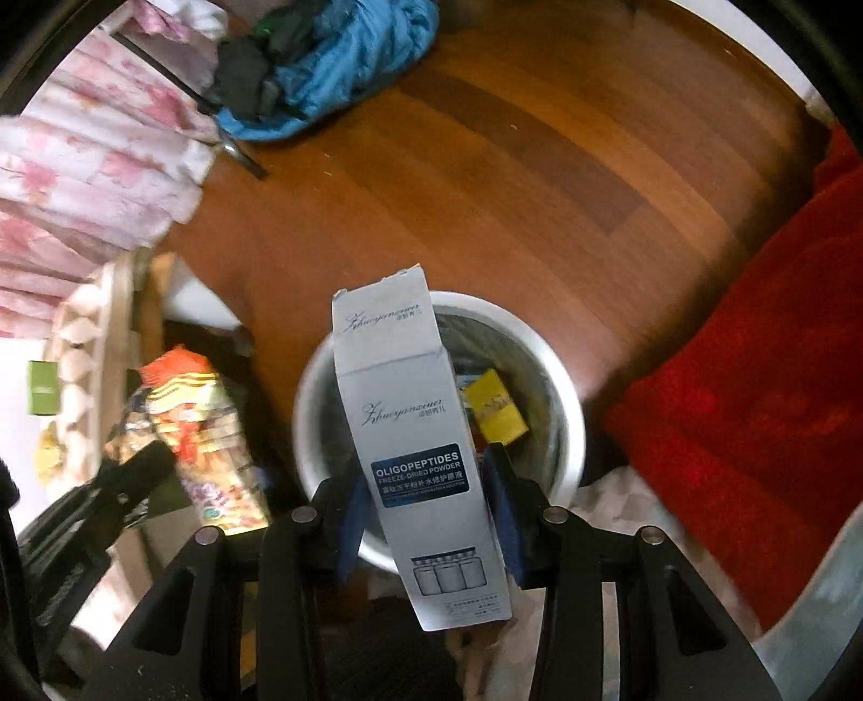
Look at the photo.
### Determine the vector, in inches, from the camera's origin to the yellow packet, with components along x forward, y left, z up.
(16.1, -3.2, -2.0)

